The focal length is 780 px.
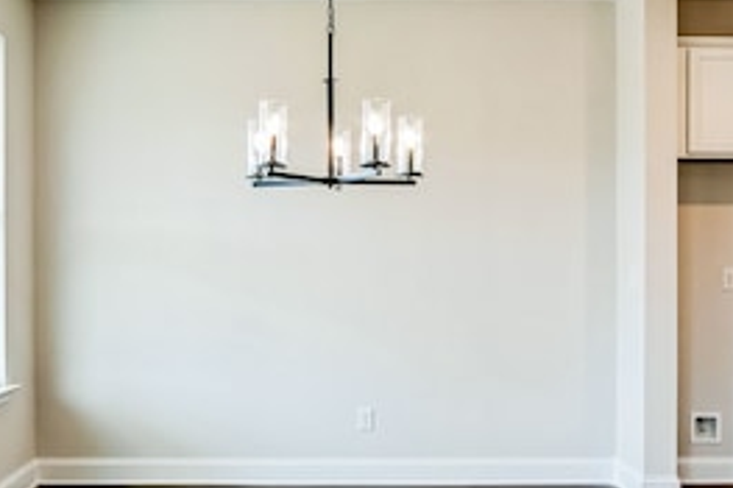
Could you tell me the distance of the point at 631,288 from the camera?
4.35 metres

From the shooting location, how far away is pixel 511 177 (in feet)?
15.1

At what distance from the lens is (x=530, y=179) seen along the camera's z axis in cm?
459

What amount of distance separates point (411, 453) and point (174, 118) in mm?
2389

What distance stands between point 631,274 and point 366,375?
1.60m

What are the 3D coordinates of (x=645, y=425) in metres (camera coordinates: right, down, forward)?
(1.51, 0.99, 4.19)

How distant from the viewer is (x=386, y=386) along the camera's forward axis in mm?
4551

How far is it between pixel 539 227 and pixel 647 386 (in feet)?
3.53

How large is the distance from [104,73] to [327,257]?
1675 mm

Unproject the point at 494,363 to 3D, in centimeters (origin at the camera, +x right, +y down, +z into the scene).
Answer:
(75, 71, 456)

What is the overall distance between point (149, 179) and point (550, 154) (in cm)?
234

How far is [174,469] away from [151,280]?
1.11 metres

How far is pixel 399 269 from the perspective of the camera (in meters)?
4.57

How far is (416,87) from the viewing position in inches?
181

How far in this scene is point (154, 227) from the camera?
15.0 feet

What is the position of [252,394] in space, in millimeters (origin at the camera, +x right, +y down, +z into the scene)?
(-668, 887, 4540)

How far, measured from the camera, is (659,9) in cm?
425

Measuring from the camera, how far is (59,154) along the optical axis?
15.0ft
